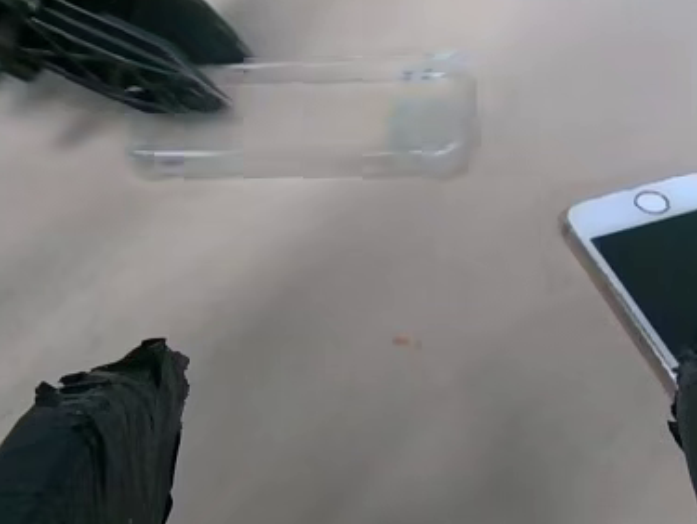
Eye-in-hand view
> What is the distance between the camera and the phone case at [309, 116]? Answer in millimeters. A rough figure will do. Just the number.
282
> For this image, determine the depth of the point at [82, 71]. Answer in millimeters. A rough figure will do. Just the number.
265
> Depth of the point at [249, 28] from the viewer? Answer in millimeters. A rough figure will do. Just the number.
328
> Find the distance between the phone case at [309, 116] and the point at [82, 71]. Answer in millimeters. A rough figure will do. Just the number.
82
